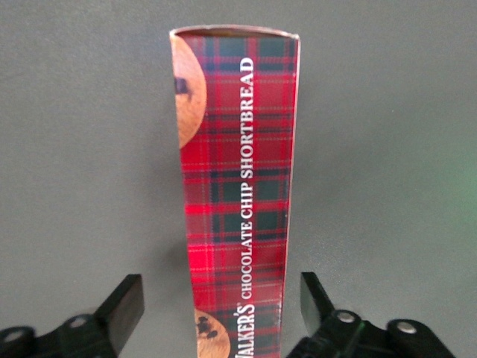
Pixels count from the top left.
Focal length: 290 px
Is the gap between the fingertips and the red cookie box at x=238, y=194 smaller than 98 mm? Yes.
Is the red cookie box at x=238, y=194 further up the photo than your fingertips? Yes.
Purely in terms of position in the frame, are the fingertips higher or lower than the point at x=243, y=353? Higher.
